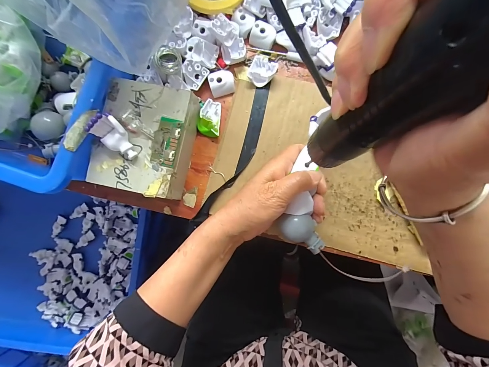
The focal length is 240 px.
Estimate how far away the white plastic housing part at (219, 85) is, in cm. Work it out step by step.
Edge pixels: (218, 70), (226, 95)
Physical size ≈ 3.3 cm
Size in the image = sqrt((226 - 218)^2 + (95 - 70)^2) = 26 px
Depth = focal length * physical size / size in the image = 240 * 3.3 / 26 = 30.5 cm
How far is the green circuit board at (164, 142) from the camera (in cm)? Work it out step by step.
Edge pixels: (172, 118), (160, 165)
Physical size ≈ 5.2 cm
Size in the image = sqrt((172 - 160)^2 + (165 - 118)^2) = 49 px
Depth = focal length * physical size / size in the image = 240 * 5.2 / 49 = 25.5 cm
